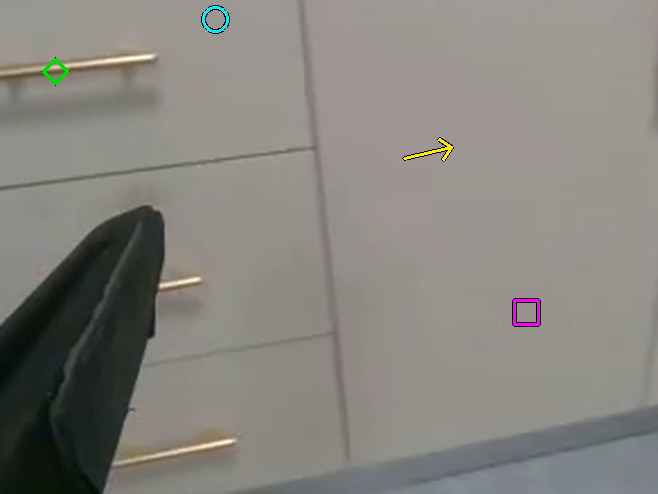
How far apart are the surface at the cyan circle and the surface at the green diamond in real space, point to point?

14.8 centimeters

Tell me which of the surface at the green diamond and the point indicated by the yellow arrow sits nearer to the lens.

the surface at the green diamond

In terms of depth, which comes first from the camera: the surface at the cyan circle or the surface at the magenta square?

the surface at the cyan circle

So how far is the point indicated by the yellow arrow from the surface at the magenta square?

27.0 centimeters

